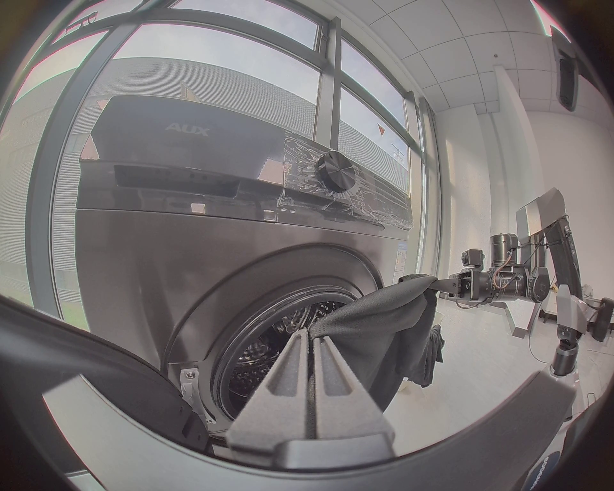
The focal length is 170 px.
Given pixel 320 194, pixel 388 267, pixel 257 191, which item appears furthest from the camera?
pixel 388 267

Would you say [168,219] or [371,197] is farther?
[371,197]

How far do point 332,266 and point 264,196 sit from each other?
14.7cm

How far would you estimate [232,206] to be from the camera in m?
0.155

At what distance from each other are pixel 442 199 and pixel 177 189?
2654 mm

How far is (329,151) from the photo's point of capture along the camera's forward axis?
210mm

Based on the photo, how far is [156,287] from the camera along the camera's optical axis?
12.2cm

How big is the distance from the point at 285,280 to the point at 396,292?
0.434 feet

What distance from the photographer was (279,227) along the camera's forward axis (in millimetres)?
188

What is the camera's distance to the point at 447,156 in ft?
5.599

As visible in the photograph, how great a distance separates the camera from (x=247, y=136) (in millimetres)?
153

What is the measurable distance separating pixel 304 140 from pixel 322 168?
47mm

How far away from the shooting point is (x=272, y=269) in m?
0.197

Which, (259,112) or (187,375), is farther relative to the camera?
(259,112)

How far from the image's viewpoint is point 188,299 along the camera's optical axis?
0.142 m

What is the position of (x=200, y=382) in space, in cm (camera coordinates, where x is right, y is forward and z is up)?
(-13.8, 15.2, -17.8)

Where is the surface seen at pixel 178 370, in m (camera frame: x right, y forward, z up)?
(-0.153, 0.137, -0.150)

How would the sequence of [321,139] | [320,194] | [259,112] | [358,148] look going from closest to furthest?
1. [320,194]
2. [259,112]
3. [321,139]
4. [358,148]

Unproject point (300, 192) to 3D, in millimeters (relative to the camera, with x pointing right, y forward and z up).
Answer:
(-8, 189, 61)

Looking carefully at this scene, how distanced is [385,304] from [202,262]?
0.552 ft

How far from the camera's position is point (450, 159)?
5.498 ft

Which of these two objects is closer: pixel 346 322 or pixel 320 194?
pixel 346 322

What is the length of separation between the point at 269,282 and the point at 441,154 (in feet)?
9.331
